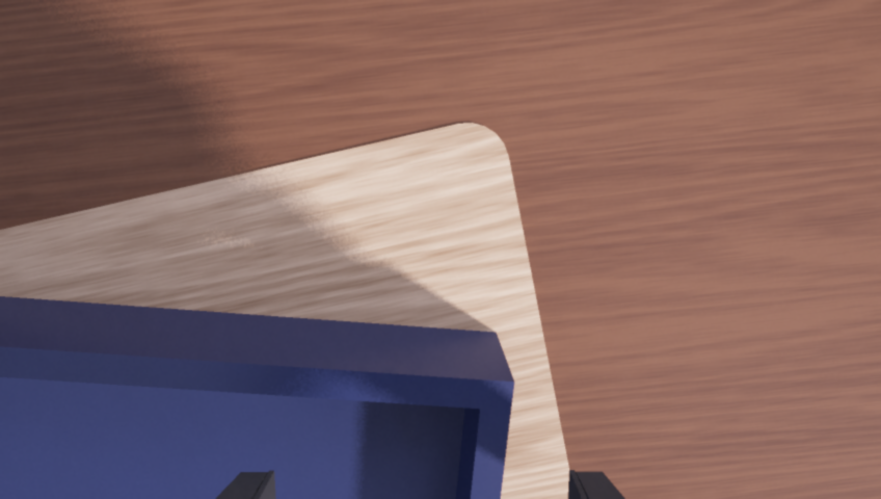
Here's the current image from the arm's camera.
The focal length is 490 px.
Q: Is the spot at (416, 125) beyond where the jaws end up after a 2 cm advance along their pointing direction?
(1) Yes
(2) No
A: 1
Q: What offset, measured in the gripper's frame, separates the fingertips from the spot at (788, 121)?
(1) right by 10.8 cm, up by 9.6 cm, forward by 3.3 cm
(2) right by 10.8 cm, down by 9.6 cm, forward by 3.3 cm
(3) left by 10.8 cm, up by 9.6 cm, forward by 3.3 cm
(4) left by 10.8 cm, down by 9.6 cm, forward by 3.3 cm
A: 1
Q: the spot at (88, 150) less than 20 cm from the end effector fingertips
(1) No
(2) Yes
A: 2
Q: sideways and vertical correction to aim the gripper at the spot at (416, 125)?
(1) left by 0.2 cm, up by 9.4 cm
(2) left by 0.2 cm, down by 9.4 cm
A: 1
